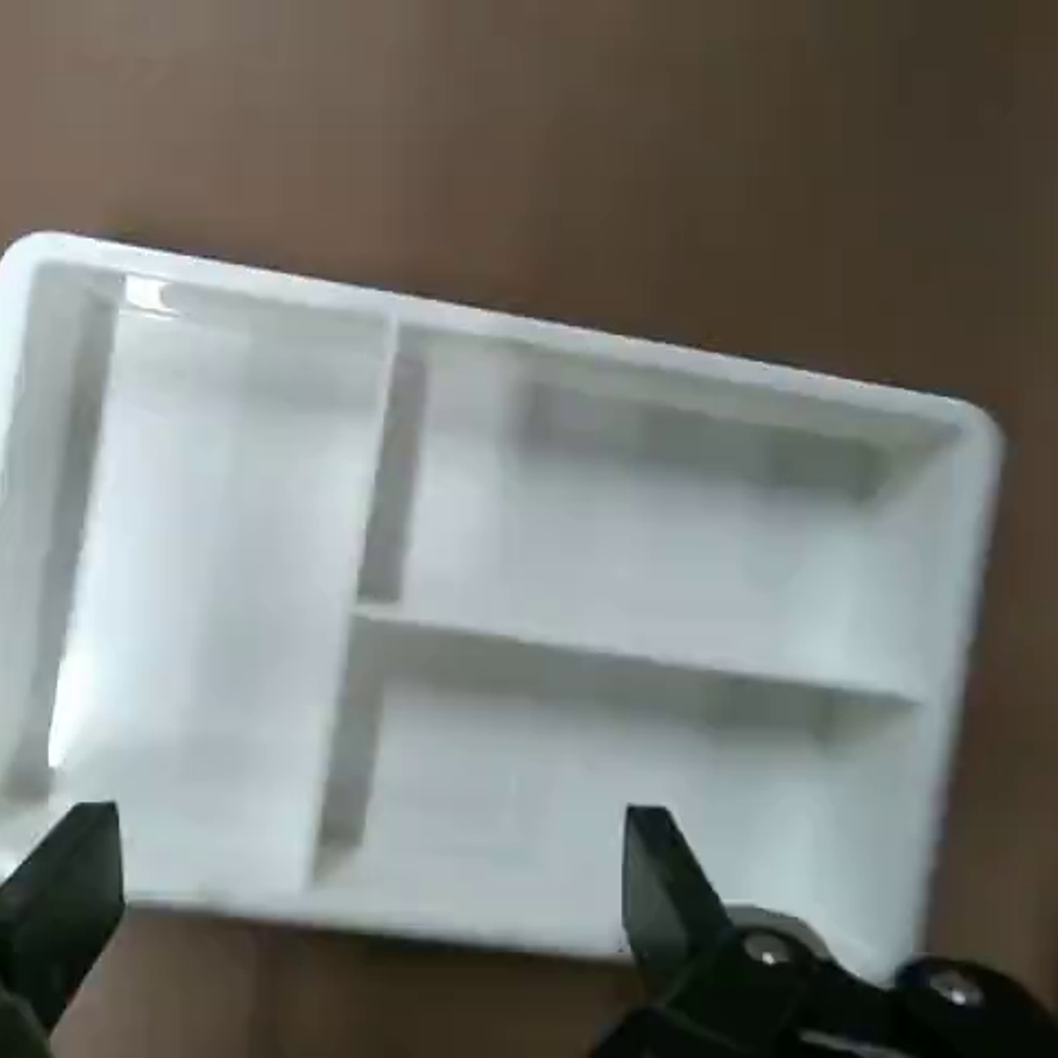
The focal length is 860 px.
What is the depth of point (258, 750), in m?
0.224
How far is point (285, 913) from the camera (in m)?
0.195
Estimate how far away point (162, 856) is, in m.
0.204
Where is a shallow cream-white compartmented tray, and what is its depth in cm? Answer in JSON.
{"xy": [452, 607], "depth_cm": 22.8}
